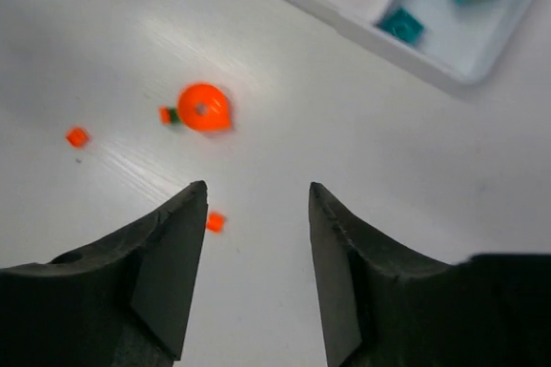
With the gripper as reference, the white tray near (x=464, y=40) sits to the right.
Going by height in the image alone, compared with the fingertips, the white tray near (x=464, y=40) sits higher.
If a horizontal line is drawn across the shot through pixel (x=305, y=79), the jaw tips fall below it.
